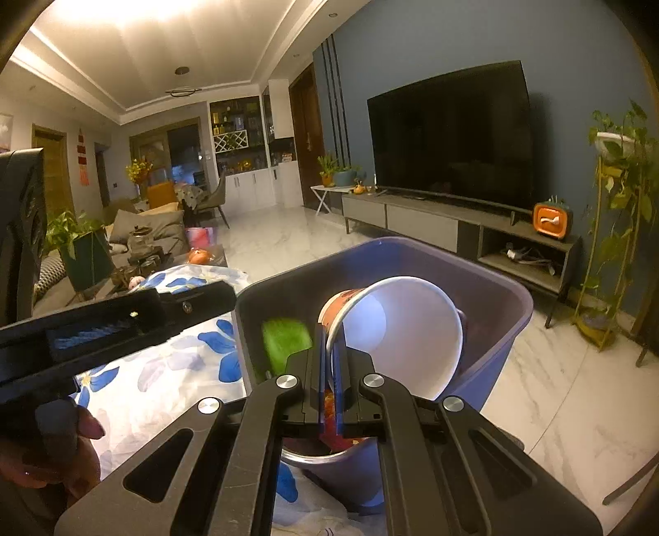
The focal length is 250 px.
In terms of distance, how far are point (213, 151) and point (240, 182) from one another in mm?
850

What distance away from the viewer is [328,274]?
322mm

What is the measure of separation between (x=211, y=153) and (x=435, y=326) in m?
5.10

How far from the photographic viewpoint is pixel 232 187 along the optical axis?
4419mm

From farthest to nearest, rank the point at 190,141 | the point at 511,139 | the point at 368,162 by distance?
the point at 190,141, the point at 368,162, the point at 511,139

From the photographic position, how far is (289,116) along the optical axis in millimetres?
3853

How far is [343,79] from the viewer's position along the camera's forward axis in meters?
2.29

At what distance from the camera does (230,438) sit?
6.4 centimetres

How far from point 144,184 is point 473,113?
4111 mm

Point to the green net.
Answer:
(286, 342)

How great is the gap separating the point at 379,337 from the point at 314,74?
377.4cm

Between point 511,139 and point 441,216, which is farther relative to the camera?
point 441,216

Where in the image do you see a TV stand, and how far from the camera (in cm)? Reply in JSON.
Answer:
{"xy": [453, 227], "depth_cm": 128.9}

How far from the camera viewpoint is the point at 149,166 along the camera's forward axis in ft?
9.18

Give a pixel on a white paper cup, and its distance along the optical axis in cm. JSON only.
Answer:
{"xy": [408, 330], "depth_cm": 14.1}

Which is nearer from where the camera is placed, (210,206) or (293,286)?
(293,286)

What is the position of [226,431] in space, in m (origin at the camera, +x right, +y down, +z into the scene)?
(-0.032, 0.050, 0.064)

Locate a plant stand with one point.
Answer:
(625, 259)

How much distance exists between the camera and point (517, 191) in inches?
41.02

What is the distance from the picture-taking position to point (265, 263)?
206.1 cm

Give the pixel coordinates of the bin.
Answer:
[494, 297]

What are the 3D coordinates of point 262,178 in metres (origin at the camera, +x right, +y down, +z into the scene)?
(-1.263, -1.752, 4.536)
